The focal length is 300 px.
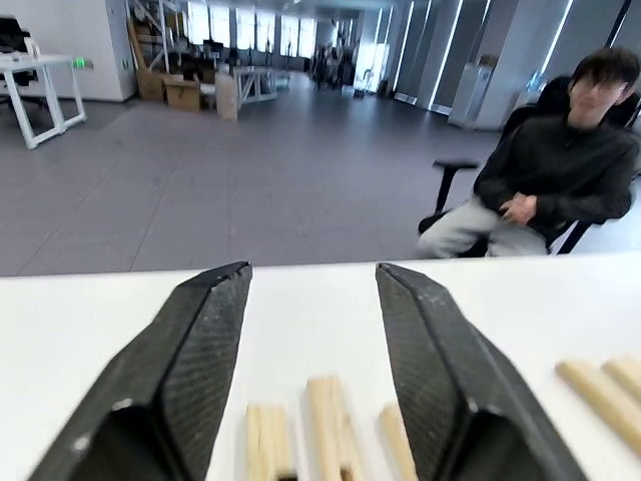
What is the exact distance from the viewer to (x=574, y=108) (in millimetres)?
963

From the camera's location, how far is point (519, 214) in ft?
3.41

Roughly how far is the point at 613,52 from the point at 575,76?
0.337 ft

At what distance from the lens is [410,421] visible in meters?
0.07

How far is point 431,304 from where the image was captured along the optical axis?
0.221 ft

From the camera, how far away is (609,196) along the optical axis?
38.15 inches

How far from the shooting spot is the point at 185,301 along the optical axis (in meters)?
0.07

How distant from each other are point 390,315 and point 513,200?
1.21 metres

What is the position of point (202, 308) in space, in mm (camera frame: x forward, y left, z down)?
(66, 25, 11)

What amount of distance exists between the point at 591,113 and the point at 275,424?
125.8cm

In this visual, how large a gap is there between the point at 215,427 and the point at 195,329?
0.03m

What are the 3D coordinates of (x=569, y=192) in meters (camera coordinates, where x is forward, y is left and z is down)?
(1.039, -0.854, -0.213)

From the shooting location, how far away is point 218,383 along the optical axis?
0.07 meters

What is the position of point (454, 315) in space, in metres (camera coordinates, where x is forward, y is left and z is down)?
(0.065, -0.029, 0.013)

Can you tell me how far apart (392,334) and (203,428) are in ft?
0.17

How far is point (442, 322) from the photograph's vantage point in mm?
63

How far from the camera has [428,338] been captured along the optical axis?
61mm

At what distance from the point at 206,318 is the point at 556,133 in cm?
133.9
